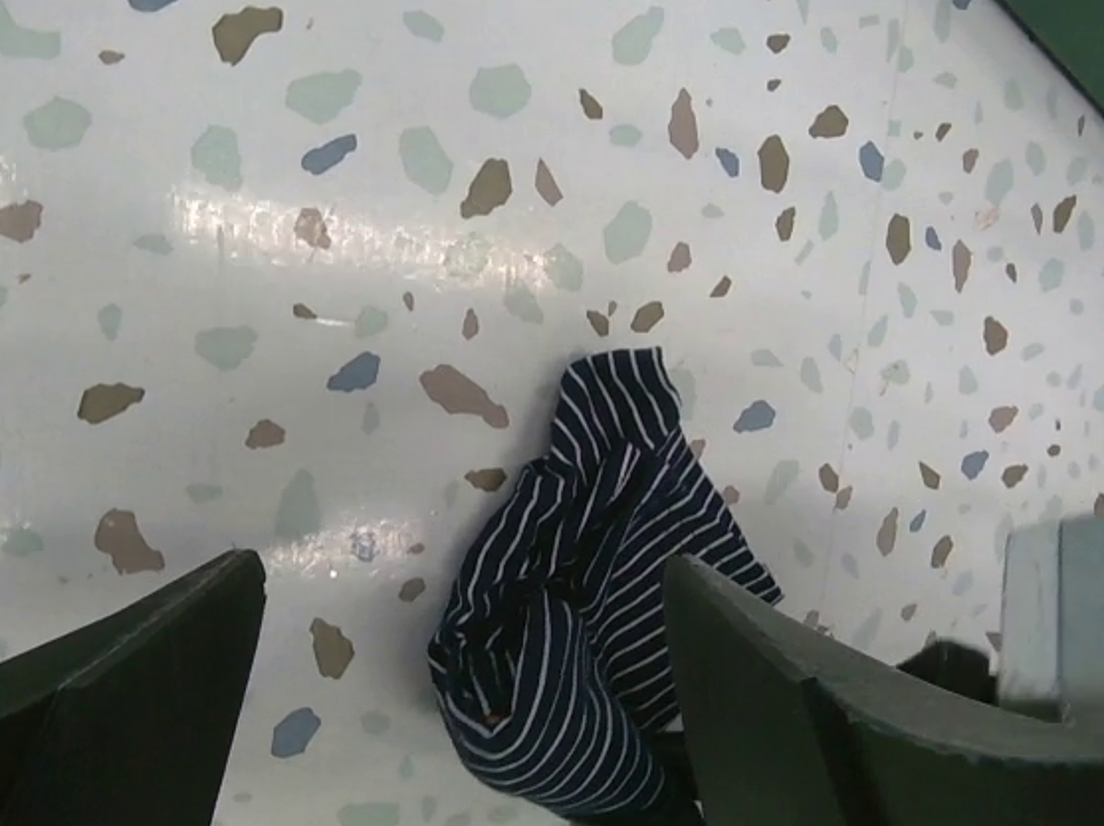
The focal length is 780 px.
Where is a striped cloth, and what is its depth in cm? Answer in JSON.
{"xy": [552, 674], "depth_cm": 20.9}
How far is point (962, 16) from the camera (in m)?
0.30
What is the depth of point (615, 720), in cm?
21.8
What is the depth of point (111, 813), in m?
0.09
